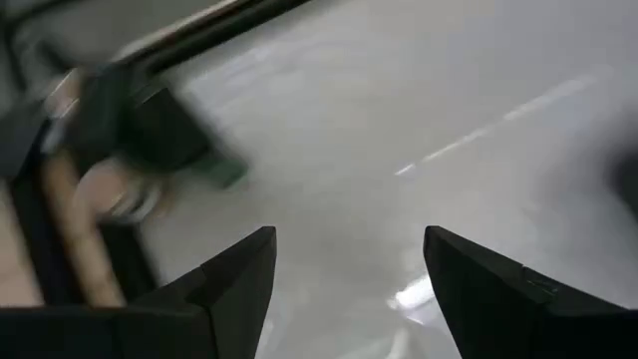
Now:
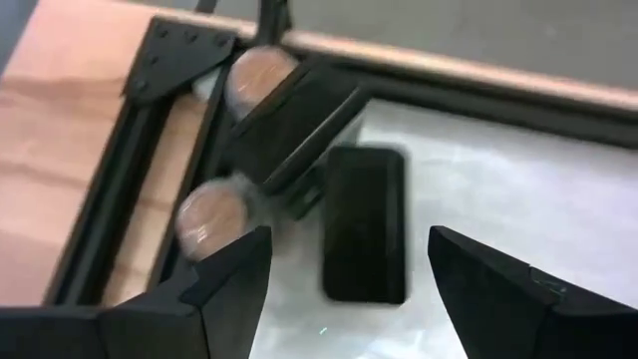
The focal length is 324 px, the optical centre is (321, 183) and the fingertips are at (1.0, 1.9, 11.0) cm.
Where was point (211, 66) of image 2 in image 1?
[41, 126]
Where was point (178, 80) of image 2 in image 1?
[27, 149]
